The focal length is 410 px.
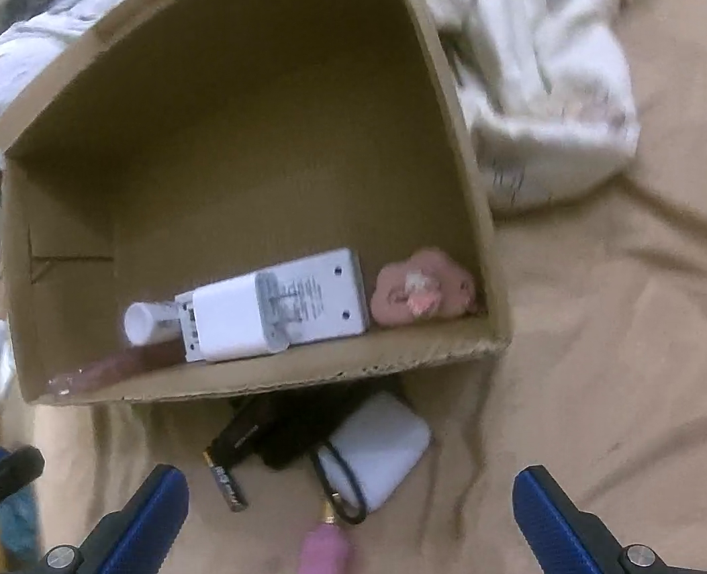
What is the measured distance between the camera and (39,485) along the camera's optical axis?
0.283 m

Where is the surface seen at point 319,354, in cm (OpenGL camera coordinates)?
(-1.5, -2.8, -17.4)

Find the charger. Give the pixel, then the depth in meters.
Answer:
(276, 307), 0.210 meters

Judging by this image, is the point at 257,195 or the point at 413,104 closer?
the point at 413,104

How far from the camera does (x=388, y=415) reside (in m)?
0.188

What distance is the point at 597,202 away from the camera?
197 mm

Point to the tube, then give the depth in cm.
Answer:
(149,320), 22.7 cm

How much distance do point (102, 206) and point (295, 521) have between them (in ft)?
0.929

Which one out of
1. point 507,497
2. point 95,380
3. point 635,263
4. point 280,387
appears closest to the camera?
point 280,387

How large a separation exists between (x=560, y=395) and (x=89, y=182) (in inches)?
14.14

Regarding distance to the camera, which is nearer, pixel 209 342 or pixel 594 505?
pixel 594 505

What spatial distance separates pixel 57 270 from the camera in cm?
24.6

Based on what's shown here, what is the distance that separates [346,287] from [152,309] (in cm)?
12.0

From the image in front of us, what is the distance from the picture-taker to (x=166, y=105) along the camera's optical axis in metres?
0.241

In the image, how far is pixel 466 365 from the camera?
18.9 centimetres

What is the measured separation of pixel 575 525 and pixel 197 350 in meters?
0.229

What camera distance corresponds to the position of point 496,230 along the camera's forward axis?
21.3 cm

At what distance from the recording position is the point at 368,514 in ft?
0.576

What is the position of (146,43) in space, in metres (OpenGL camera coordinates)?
(-0.107, 0.134, -0.172)
